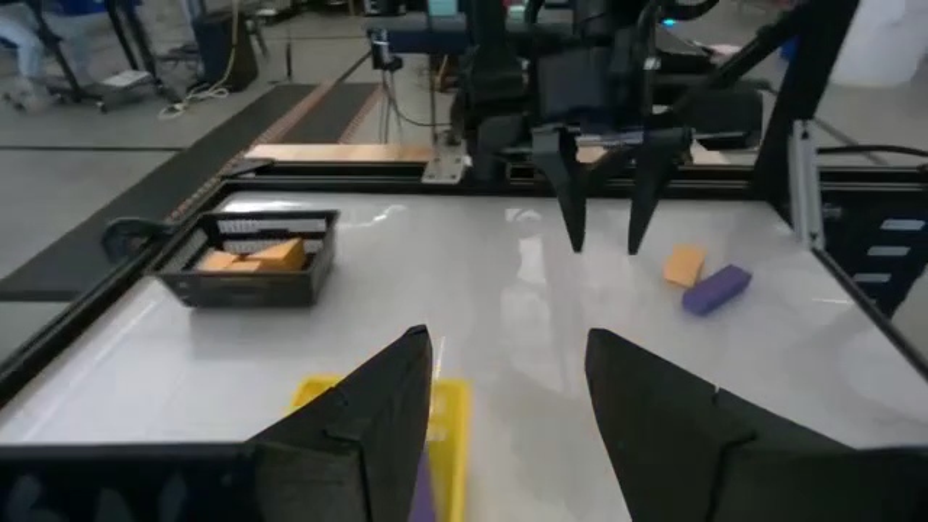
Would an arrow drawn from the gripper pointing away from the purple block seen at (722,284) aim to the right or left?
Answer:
Left
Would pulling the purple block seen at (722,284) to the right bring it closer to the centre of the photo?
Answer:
No
